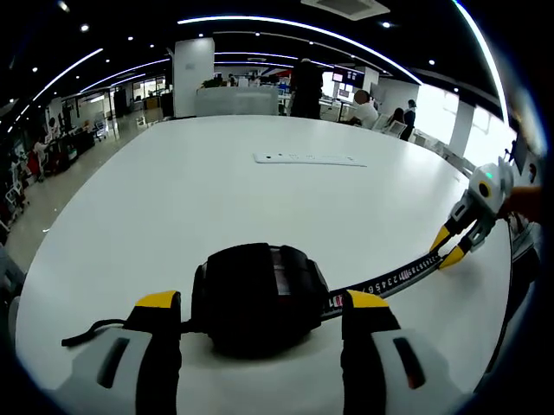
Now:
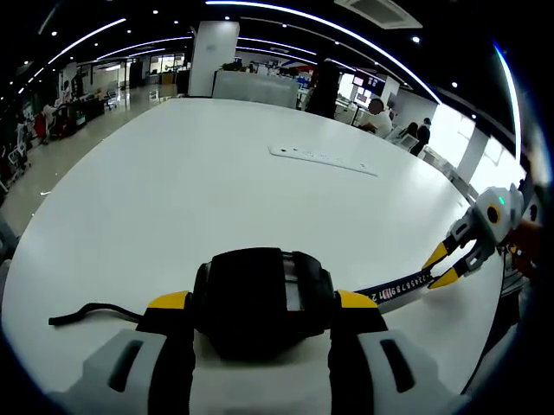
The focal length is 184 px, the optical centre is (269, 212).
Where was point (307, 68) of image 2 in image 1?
[287, 73]
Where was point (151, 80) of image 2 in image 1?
[136, 107]
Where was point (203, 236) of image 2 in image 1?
[199, 247]
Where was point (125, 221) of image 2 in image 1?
[125, 243]
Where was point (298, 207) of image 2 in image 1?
[287, 208]
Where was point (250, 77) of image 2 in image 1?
[231, 90]
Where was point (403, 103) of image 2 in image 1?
[385, 91]
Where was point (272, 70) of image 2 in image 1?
[252, 80]
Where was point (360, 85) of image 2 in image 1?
[340, 80]
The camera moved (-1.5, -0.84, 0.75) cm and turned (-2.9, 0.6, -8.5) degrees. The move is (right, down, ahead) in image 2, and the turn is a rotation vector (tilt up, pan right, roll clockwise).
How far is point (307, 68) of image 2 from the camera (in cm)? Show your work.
Match in image 1: (287, 73)
Lens distortion: too large to triangulate
Depth by eye ~ 420.6 cm
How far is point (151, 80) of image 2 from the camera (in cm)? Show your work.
Match in image 1: (136, 107)
Lens distortion: too large to triangulate
Depth by eye ~ 357.2 cm
